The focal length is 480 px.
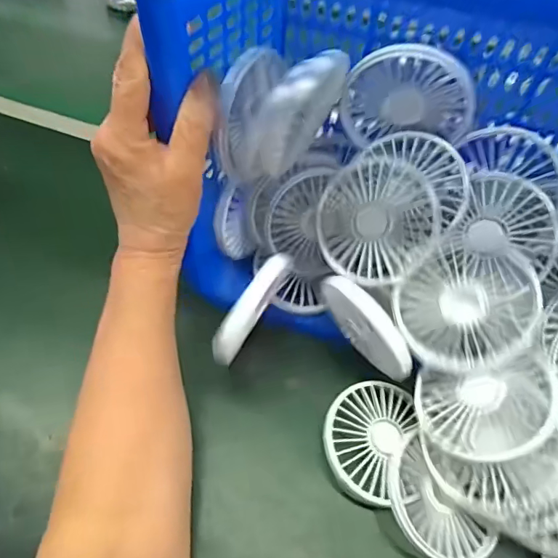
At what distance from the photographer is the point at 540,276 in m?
0.321

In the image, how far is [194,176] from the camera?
0.290m

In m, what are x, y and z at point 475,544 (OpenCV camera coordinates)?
(0.134, 0.181, 0.325)

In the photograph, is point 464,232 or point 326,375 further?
point 326,375

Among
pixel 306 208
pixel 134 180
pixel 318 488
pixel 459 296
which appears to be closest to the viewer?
pixel 134 180

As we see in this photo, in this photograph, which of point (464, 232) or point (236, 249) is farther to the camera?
point (236, 249)

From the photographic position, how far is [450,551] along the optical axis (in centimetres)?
31.6

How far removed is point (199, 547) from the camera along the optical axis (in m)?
0.332

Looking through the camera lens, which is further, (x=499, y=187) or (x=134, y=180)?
(x=499, y=187)

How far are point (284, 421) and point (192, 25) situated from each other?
0.932 ft

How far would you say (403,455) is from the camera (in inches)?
13.55

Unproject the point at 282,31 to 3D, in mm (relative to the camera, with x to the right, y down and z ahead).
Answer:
(3, -172, 331)

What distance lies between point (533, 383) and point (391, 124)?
20.1 cm

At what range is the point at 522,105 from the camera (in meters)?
0.315

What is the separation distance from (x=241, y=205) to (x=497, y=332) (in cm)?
20.6

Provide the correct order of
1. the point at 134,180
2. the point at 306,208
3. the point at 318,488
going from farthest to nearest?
the point at 306,208 → the point at 318,488 → the point at 134,180

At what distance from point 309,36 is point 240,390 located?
274 mm

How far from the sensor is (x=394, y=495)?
0.315 m

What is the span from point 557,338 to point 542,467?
0.278 feet

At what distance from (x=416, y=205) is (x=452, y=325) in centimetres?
8.5

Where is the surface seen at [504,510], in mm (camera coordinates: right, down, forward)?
(141, 145, 299)

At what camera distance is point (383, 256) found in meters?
0.330

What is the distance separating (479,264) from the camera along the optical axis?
31.8 cm
